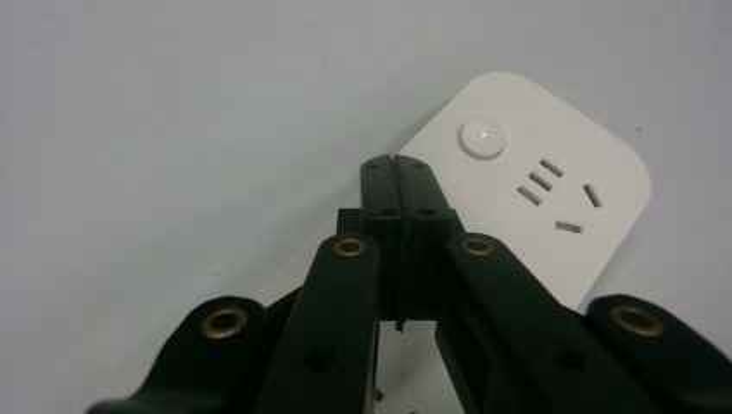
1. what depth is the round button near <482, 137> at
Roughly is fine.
roughly 0.12 m
